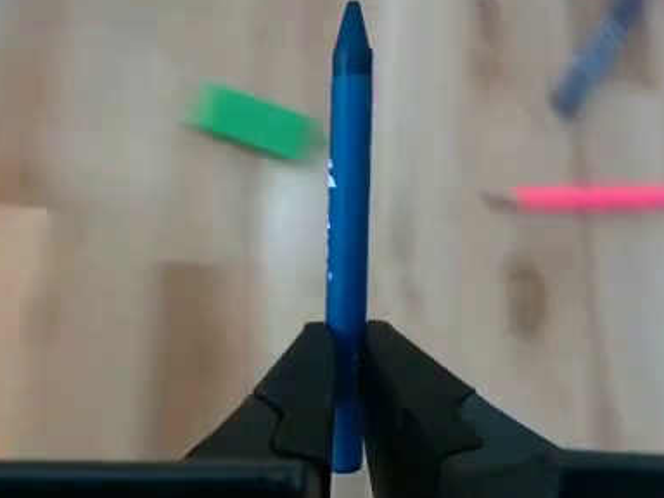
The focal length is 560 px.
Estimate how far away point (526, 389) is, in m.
0.226
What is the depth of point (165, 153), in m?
0.234
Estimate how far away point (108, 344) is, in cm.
21.6
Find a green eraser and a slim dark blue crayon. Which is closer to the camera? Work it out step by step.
Green eraser: at (236, 116), depth: about 23.4 cm
Slim dark blue crayon: at (351, 85), depth: about 9.2 cm
Compare the depths: 9.2 < 23.4
Answer: slim dark blue crayon
